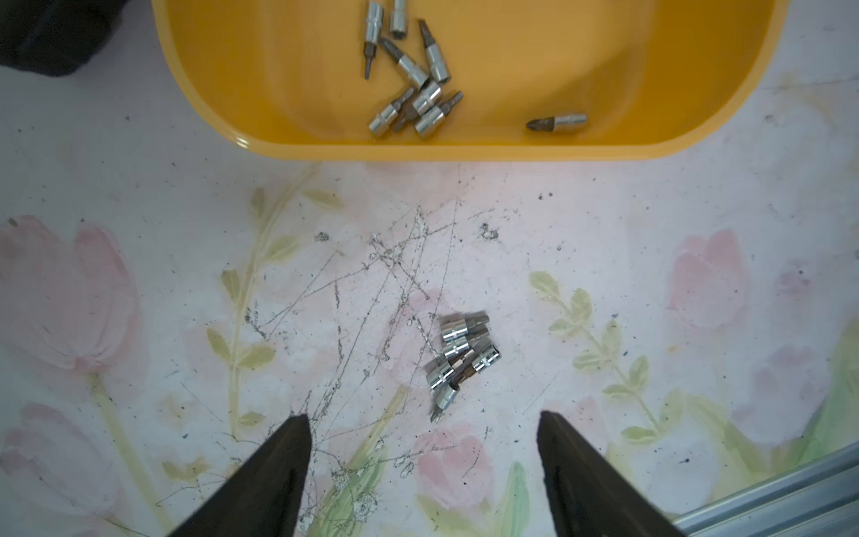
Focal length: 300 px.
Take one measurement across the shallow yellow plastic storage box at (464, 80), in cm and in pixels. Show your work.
True size ~ 23.2 cm
Endpoints: (177, 80), (758, 80)
Size in the image = 758 - 177 = 581 px
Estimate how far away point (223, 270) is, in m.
0.206
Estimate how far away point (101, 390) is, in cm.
22.5
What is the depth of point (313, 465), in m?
0.236
